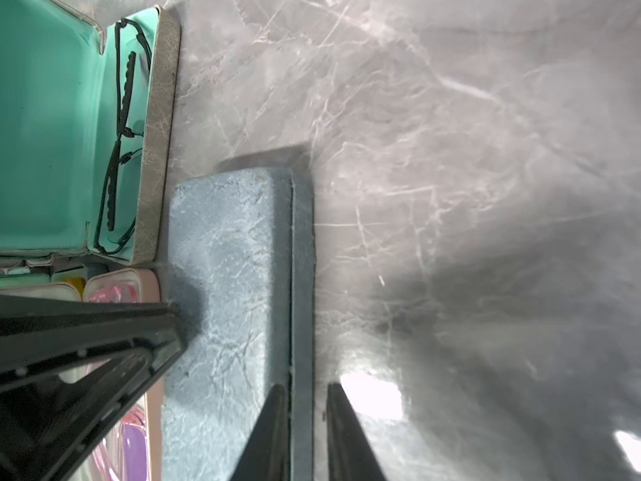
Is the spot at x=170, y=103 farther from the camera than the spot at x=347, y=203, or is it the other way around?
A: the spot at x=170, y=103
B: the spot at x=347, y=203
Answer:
A: the spot at x=170, y=103
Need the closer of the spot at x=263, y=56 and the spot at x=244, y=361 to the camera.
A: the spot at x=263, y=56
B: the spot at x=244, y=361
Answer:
B: the spot at x=244, y=361
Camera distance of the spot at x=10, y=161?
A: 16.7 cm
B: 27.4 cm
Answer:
A: 16.7 cm
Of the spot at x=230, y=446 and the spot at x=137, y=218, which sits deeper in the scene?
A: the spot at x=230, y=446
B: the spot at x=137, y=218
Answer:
B: the spot at x=137, y=218
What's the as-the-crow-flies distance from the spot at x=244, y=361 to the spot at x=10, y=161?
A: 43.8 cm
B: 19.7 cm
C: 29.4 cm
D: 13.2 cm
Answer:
B: 19.7 cm
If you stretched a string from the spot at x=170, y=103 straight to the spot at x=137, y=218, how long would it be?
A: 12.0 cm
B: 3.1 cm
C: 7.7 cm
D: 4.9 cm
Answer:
C: 7.7 cm
